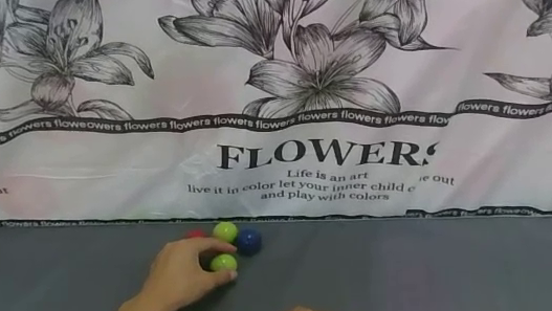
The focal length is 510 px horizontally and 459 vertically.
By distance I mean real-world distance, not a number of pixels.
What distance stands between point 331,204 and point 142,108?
31.0 cm

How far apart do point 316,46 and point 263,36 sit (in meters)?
0.059

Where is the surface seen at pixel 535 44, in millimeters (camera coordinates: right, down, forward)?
(336, -161, 667)

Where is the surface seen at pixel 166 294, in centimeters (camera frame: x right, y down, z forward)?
(-11.9, 16.5, 54.9)

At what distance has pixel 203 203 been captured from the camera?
722 mm

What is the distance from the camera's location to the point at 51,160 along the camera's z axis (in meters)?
0.645

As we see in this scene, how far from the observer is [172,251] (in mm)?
594

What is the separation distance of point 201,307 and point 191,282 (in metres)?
0.077

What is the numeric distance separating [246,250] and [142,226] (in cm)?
16.7

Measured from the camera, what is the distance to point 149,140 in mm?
631

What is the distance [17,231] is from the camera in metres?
0.731

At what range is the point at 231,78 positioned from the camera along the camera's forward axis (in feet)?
1.919

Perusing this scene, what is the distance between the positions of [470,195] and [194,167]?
0.393 metres

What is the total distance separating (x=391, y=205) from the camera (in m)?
0.736

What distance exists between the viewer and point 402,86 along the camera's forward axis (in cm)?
59.7

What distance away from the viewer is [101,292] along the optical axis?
24.86 inches

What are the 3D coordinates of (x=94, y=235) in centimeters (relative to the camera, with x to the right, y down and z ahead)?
(-26.1, 12.7, 72.5)
